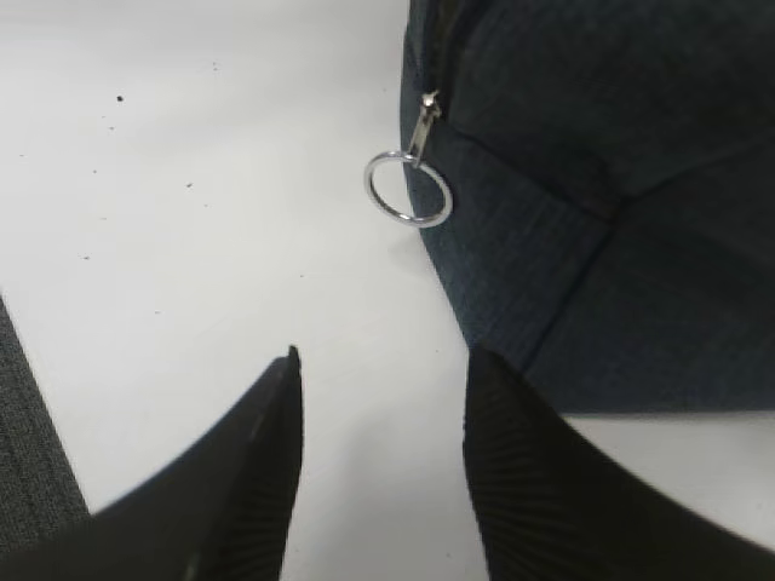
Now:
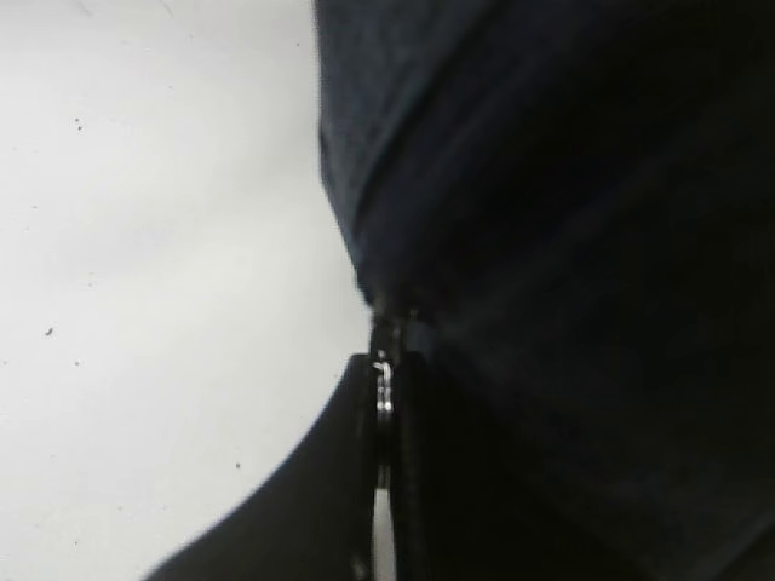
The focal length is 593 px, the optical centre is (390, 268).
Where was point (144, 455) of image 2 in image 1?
[240, 265]
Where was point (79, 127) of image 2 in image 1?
[214, 70]
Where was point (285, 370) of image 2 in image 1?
[333, 235]
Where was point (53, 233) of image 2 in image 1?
[193, 131]
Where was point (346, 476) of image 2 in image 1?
on the gripper
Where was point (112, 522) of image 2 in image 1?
[216, 297]
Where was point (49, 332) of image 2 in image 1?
[186, 187]
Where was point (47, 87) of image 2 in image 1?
[194, 40]
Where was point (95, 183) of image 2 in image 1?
[222, 106]
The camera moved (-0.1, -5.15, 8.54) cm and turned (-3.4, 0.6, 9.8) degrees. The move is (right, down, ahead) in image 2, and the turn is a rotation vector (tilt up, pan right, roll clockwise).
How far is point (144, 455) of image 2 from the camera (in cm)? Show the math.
Match in image 1: (240, 265)
Lens distortion: small
With the camera's turn undone = (240, 265) rotated by (3.4, -0.6, -9.8) degrees = (232, 256)
Parallax in y = 256 − 455 = -199 px
Pixels from centre = 256 − 268 = -12 px
Depth = (focal length × move down − pixels from centre × move ahead) / parallax = (593 × (-5.15) − (-12) × 8.54) / (-199) = (-3053.95 − (-102.48)) / (-199) = -2951.47 / (-199) = 14.8 cm
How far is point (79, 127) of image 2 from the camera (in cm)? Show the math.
Match in image 1: (214, 70)
Lens distortion: small
With the camera's turn undone = (214, 70) rotated by (3.4, -0.6, -9.8) degrees = (169, 64)
Parallax in x = 169 − 79 = 90 px
Pixels from centre = 169 − 390 = -221 px
Depth = (focal length × move right − pixels from centre × move ahead) / parallax = (593 × (-0.1) − (-221) × 8.54) / 90 = (-59.3 − (-1887.34)) / 90 = 1828.04 / 90 = 20.3 cm
